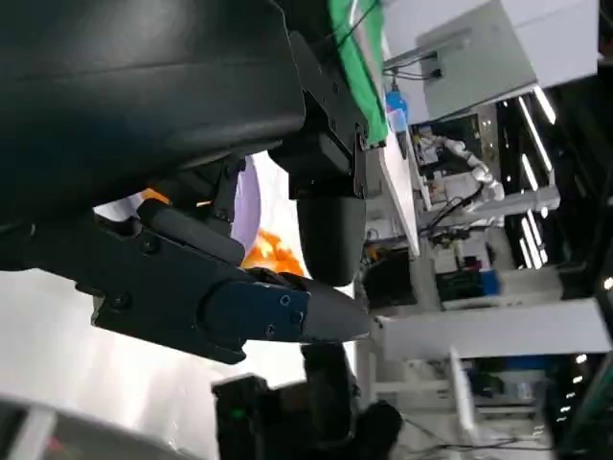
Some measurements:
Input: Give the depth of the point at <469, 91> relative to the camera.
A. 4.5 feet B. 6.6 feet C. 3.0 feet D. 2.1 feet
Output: A
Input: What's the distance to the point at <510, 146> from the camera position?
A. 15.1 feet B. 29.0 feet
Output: A
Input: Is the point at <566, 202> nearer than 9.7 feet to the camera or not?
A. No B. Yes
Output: A
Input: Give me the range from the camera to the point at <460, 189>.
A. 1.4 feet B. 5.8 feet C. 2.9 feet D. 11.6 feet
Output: D
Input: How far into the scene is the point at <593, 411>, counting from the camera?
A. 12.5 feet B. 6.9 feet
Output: A
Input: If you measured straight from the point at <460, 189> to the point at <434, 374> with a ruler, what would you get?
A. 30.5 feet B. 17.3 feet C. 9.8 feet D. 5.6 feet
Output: D
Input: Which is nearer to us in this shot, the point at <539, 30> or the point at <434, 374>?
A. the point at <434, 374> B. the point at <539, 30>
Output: B
